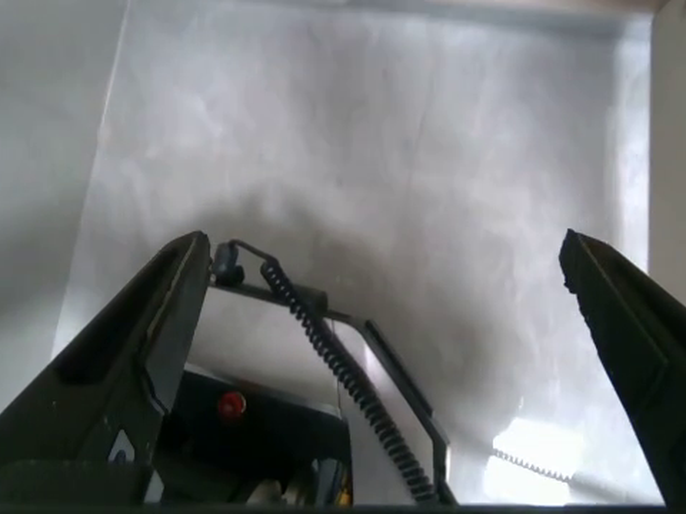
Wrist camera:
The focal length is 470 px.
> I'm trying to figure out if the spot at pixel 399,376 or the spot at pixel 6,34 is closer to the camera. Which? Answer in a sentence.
Of the spot at pixel 399,376 and the spot at pixel 6,34, the lower depth value goes to the spot at pixel 399,376.
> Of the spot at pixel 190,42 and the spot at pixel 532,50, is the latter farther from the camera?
No
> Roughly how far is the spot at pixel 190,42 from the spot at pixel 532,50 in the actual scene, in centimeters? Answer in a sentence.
The Euclidean distance from the spot at pixel 190,42 to the spot at pixel 532,50 measures 55.8 cm.
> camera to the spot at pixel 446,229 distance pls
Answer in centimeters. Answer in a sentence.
The distance between the camera and the spot at pixel 446,229 comes out to 71.6 cm.
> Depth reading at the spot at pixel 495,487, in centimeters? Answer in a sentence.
From where the picture was taken, the spot at pixel 495,487 is about 70.7 cm away.
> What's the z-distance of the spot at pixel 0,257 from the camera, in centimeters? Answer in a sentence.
The picture puts the spot at pixel 0,257 at a depth of 72.0 cm.
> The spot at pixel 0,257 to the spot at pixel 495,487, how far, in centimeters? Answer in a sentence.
The estimated distance from the spot at pixel 495,487 to the spot at pixel 0,257 is 83.5 cm.
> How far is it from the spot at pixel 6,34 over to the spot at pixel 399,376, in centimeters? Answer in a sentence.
The distance from the spot at pixel 6,34 to the spot at pixel 399,376 is 69.2 cm.
